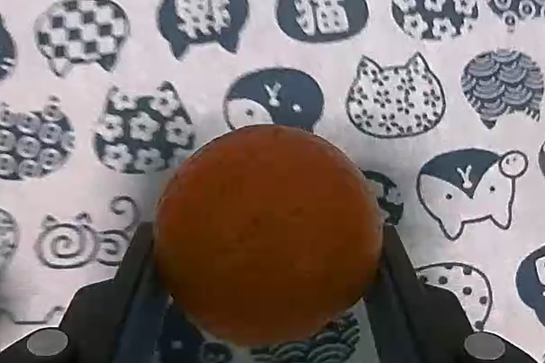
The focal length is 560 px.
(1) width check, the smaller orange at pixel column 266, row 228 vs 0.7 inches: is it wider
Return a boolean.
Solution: true
